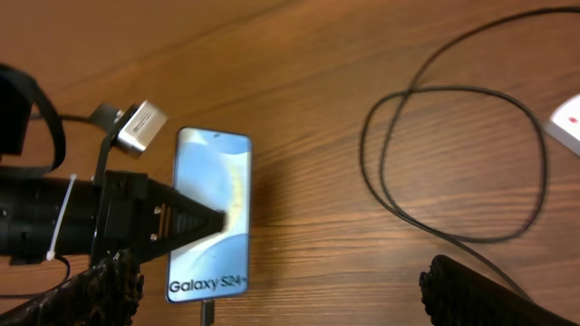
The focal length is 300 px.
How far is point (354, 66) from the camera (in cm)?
43.1
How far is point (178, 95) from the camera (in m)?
0.541
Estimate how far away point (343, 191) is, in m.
0.384
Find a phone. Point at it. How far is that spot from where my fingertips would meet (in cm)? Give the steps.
Where the fingertips would meet: pixel (286, 269), depth ≈ 9.5 cm
Phone: pixel (208, 263), depth ≈ 26.4 cm
Forward = object depth − fingertip depth = 26.4 − 9.5 = 16.9 cm
Right of the fingertips ≈ -7.0 cm
Down from the fingertips ≈ 5.7 cm
Total distance = √(forward² + right² + down²) = √(16.9² + (-7.0)² + 5.7²) = 19.2 cm
